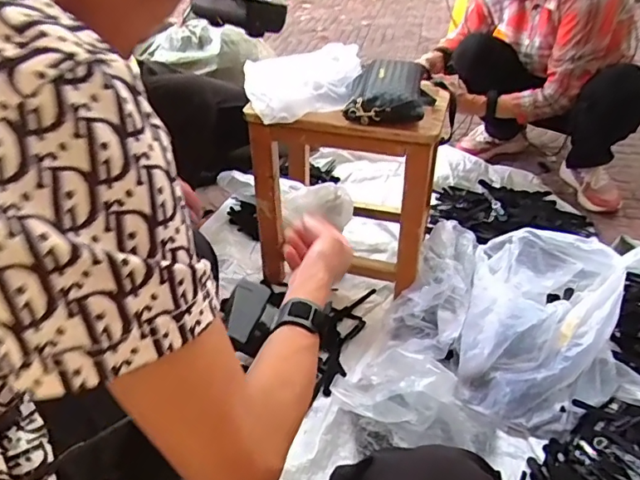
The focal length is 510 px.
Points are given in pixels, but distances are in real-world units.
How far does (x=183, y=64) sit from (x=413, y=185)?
2.407 feet

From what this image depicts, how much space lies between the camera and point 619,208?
1.19 meters

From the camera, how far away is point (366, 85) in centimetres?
80.1

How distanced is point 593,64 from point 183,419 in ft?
3.55

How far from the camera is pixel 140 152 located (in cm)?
25.3

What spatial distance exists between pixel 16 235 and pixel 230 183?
0.81 m

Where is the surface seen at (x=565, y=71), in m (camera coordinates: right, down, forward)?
(0.499, -0.343, 1.044)

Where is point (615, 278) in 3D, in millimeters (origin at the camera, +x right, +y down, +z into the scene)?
(475, 62, 828)

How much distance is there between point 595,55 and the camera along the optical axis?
1033mm

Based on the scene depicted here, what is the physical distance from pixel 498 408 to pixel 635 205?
69.6 cm

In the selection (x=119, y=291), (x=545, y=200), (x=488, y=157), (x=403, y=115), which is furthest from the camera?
(x=488, y=157)

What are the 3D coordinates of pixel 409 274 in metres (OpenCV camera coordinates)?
(0.162, 0.062, 0.930)

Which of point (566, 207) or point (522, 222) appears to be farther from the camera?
point (566, 207)

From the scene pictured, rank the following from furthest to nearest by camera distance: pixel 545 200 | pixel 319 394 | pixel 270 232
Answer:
pixel 545 200 → pixel 270 232 → pixel 319 394

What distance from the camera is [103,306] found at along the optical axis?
239 mm

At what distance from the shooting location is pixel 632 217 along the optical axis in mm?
1183

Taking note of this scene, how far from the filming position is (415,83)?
811 mm

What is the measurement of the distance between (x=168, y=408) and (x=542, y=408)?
2.262 feet

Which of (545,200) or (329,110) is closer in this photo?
(329,110)

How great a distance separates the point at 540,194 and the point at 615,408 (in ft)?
1.77

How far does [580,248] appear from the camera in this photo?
2.973 feet

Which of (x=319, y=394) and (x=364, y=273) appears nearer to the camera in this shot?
(x=319, y=394)

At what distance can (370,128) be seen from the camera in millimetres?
788
